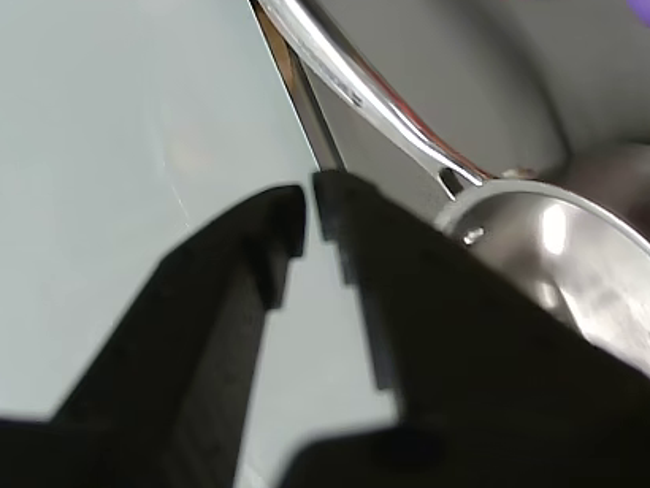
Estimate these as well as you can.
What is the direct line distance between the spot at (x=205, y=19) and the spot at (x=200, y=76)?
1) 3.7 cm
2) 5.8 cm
2
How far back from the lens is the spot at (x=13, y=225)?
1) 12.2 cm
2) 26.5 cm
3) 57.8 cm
3
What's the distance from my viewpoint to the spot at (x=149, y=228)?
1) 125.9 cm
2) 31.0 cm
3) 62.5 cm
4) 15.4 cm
3
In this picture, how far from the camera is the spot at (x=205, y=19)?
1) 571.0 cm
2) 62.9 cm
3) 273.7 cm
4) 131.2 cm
2
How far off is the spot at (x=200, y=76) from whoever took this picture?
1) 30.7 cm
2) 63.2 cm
2
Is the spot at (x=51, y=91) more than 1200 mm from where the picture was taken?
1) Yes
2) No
2
